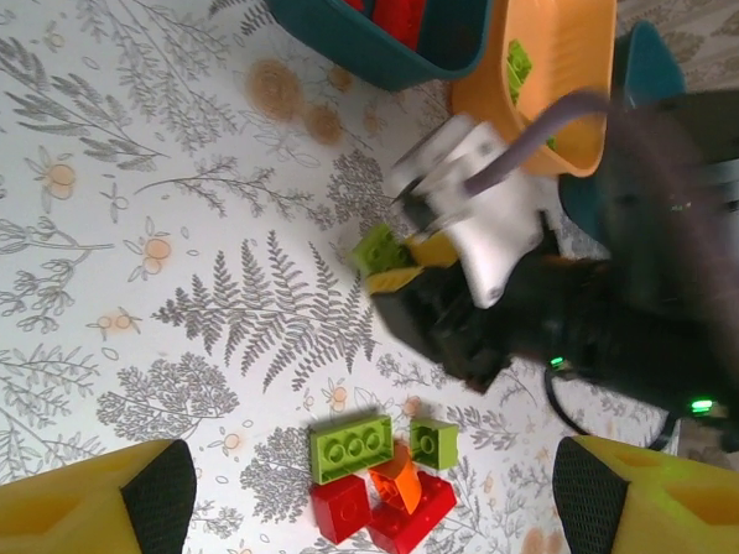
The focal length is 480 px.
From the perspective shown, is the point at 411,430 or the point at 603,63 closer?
the point at 411,430

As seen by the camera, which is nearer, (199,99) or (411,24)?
(199,99)

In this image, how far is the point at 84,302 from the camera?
242mm

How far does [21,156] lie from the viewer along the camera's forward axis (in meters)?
0.23

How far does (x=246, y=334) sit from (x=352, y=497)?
0.421 ft

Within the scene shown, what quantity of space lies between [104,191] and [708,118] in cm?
26.3

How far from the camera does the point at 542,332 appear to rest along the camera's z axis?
218 millimetres

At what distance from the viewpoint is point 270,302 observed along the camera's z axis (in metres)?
0.31

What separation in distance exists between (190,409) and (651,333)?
0.772ft

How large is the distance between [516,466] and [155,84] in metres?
0.44

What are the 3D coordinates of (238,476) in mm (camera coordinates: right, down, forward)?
(-80, 122, 289)

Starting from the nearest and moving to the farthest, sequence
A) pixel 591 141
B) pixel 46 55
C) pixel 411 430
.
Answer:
1. pixel 46 55
2. pixel 411 430
3. pixel 591 141

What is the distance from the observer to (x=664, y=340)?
0.18m

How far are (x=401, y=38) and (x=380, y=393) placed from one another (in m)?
0.26

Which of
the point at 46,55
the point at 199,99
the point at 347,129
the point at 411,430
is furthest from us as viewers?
the point at 411,430

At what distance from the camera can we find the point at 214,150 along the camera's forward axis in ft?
0.94

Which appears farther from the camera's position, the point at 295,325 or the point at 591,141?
the point at 591,141

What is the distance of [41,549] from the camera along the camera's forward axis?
5.5 centimetres

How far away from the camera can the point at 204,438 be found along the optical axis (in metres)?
0.28

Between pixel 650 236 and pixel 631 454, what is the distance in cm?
10.1

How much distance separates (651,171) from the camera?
0.15 m

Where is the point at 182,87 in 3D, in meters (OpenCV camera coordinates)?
(-0.108, -0.110, 0.278)

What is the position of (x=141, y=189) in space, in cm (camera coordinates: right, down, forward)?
(-12.4, -4.8, 26.1)
